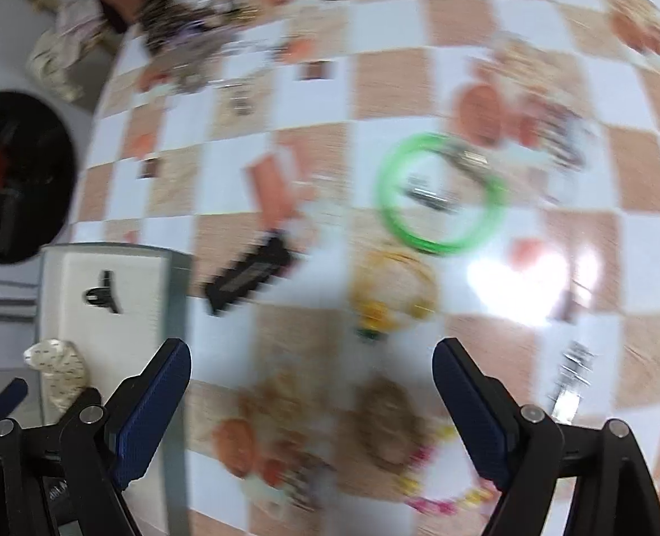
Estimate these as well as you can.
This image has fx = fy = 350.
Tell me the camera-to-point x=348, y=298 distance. about 22.1 centimeters
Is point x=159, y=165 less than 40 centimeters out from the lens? yes
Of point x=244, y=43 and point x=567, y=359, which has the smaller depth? point x=567, y=359
